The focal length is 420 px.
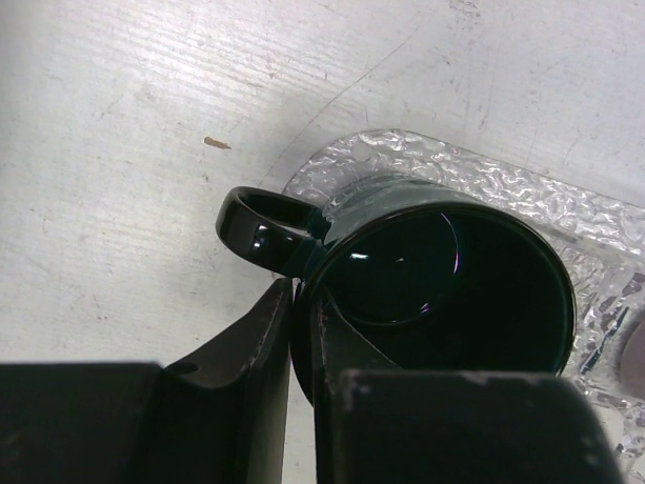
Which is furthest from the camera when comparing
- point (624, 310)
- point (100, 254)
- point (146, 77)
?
point (624, 310)

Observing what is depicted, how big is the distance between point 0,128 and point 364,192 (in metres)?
0.167

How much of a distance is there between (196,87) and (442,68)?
0.373 ft

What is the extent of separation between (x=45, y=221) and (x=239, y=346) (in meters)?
0.164

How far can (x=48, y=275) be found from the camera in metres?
0.204

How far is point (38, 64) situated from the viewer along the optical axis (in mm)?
178

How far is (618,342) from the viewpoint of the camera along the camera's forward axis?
0.243 m

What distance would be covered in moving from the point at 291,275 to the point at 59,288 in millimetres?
140

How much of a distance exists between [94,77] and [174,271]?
9.7cm

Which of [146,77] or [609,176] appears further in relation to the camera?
[609,176]

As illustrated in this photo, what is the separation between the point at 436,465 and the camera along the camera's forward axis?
0.095 ft

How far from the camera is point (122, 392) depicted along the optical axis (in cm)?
3.2

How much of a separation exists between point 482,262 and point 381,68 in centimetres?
9.8

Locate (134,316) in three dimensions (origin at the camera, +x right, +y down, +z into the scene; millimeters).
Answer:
(-99, 39, 214)

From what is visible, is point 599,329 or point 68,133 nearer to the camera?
point 68,133

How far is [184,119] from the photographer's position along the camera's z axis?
18.9 cm

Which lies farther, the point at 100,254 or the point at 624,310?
the point at 624,310

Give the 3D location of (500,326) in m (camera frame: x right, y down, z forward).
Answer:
(0.068, 0.033, 0.159)

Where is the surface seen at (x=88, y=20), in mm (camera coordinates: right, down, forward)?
(-100, -95, 175)

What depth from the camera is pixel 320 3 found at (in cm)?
18.1

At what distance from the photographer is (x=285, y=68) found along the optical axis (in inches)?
7.36

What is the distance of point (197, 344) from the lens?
222mm

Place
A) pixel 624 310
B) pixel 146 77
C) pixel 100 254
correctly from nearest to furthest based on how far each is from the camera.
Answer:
1. pixel 146 77
2. pixel 100 254
3. pixel 624 310
